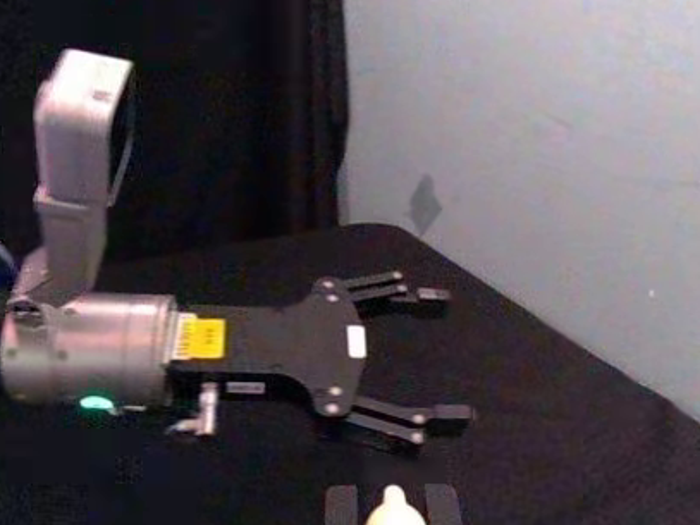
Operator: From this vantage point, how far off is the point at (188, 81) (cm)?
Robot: The point at (188, 81) sits about 87.8 cm away.
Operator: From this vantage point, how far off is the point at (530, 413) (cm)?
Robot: The point at (530, 413) sits about 50.3 cm away.
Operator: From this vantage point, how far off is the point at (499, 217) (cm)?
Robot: The point at (499, 217) sits about 67.9 cm away.
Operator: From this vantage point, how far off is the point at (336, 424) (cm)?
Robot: The point at (336, 424) sits about 31.9 cm away.
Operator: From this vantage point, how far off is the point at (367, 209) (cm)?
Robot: The point at (367, 209) sits about 94.3 cm away.
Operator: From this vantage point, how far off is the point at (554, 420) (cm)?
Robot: The point at (554, 420) sits about 49.3 cm away.
